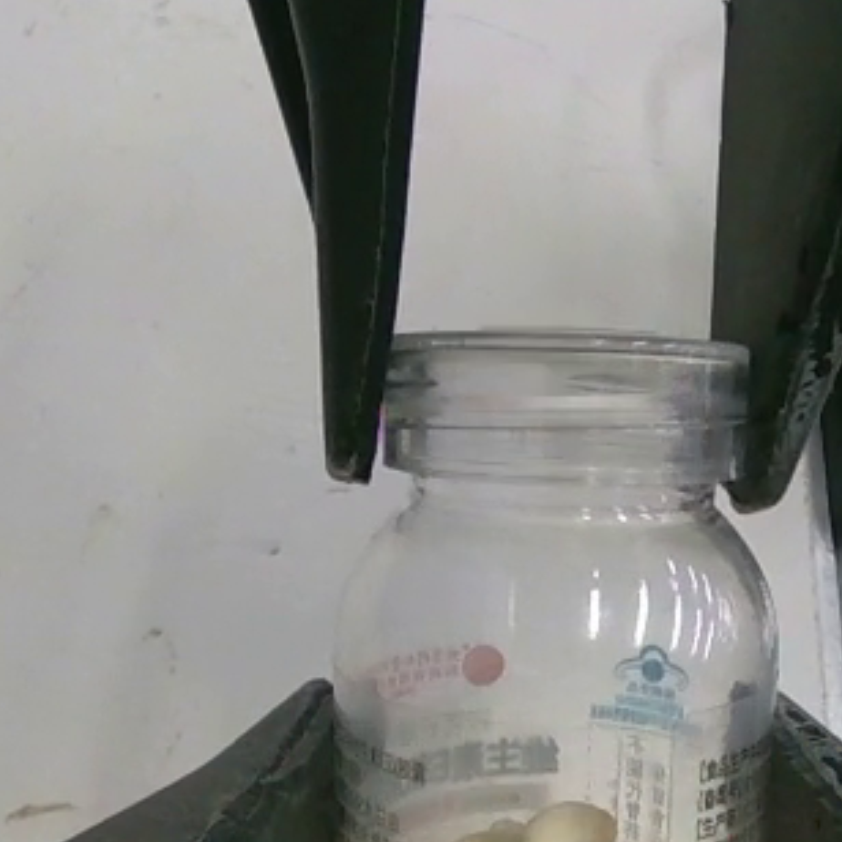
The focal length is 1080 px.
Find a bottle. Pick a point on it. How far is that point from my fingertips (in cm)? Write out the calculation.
Where the fingertips would meet: pixel (554, 712), depth ≈ 14.9 cm
Bottle: pixel (556, 654), depth ≈ 10.4 cm
Ahead = object depth - fingertip depth = 10.4 - 14.9 = -4.5 cm
Right of the fingertips ≈ 0.0 cm
Down from the fingertips ≈ -1.1 cm
Total distance = sqrt(ahead^2 + right^2 + down^2) = sqrt((-4.5)^2 + 0.0^2 + (-1.1)^2) = 4.6 cm
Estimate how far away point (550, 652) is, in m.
0.104
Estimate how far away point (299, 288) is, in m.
0.371
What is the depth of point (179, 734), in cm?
29.6
